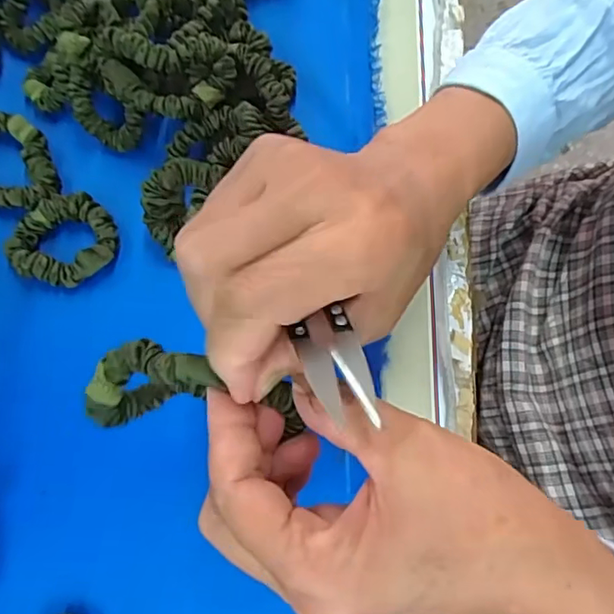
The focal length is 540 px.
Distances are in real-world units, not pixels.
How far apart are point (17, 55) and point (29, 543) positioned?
303 mm

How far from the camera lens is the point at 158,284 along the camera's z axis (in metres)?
0.341

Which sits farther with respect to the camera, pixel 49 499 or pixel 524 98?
pixel 49 499

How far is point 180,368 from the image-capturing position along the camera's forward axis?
19.9cm

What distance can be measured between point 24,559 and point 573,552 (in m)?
0.278

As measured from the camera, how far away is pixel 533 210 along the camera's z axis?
43.5 cm

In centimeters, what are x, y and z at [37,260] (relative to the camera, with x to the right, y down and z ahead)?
(-15.6, -2.6, 32.2)

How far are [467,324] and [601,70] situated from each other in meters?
0.155

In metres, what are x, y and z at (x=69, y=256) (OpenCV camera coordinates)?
(-0.149, -0.032, 0.349)

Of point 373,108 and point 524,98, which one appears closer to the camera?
point 524,98

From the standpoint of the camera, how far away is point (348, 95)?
0.356 metres

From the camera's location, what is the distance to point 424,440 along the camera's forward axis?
175 millimetres

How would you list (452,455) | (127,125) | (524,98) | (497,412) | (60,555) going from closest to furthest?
1. (452,455)
2. (524,98)
3. (60,555)
4. (127,125)
5. (497,412)

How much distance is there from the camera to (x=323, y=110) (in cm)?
35.3

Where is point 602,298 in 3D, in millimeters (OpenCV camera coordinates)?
(198, -5, 355)

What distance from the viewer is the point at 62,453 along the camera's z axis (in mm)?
315

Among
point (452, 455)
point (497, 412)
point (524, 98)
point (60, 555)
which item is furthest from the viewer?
point (497, 412)

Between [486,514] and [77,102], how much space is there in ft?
1.050

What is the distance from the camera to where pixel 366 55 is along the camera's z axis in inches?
14.23

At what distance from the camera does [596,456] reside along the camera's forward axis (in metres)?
0.357

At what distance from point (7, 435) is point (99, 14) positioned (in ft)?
0.825

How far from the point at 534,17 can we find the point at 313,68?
136 millimetres

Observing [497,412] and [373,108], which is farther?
[497,412]
